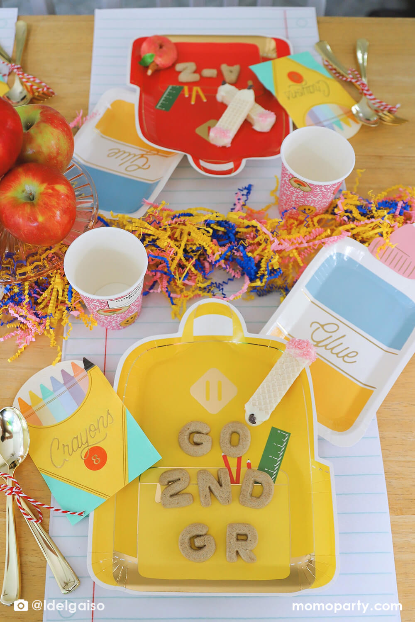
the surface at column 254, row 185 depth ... 0.665 metres
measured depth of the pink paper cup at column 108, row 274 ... 0.567 metres
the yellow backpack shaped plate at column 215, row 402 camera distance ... 0.548 metres
